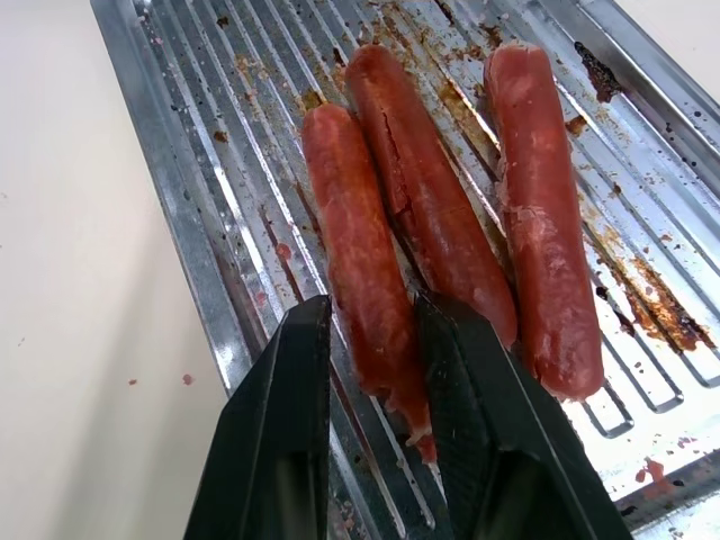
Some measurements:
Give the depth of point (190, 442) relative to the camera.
126 mm
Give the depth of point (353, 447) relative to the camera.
107 mm
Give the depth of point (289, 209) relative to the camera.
130 mm
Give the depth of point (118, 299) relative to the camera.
147 mm
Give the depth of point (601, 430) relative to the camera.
101 mm
